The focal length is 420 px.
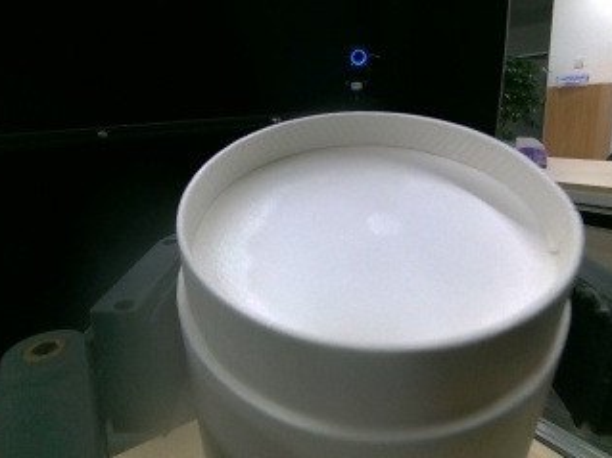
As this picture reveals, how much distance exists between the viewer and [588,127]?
3.634 meters

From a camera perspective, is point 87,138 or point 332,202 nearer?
point 332,202

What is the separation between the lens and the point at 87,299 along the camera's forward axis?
4.003 feet

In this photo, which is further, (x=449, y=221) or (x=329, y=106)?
(x=329, y=106)

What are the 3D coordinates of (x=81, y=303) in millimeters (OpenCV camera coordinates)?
(-646, 215, 1215)

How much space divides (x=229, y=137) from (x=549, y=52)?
161.09 inches

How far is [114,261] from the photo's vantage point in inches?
48.86

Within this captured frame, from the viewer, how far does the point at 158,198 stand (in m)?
1.272

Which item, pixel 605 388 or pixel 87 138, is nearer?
pixel 605 388

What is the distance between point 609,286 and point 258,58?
1.438 metres

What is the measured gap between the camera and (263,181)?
8.8cm

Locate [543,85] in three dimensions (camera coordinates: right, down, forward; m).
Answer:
(2.416, -1.463, 4.136)

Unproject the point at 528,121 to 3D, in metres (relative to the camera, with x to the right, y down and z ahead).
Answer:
(2.255, -1.090, 4.138)

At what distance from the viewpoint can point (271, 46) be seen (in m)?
1.391

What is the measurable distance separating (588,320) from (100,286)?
1.338 meters

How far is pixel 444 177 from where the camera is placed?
8.8 cm

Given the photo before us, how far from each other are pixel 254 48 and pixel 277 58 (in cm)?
8.7

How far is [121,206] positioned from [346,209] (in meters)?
1.265

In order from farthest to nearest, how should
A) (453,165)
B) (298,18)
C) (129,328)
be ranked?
(298,18) > (453,165) > (129,328)

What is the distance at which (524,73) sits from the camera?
398.9 centimetres

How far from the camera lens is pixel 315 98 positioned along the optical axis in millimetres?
1516

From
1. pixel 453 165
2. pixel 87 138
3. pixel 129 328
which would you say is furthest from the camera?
pixel 87 138

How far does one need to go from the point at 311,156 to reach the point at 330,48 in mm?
1556
